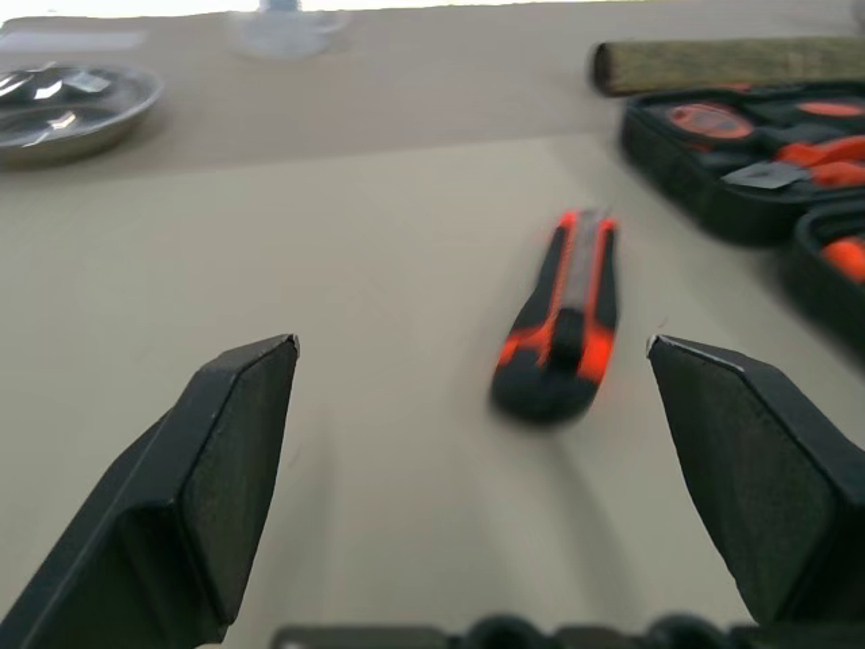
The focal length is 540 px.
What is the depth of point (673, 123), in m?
0.310
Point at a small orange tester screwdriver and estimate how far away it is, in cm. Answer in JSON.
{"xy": [557, 350], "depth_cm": 18.6}
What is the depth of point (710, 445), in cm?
8.3
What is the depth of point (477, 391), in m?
0.193
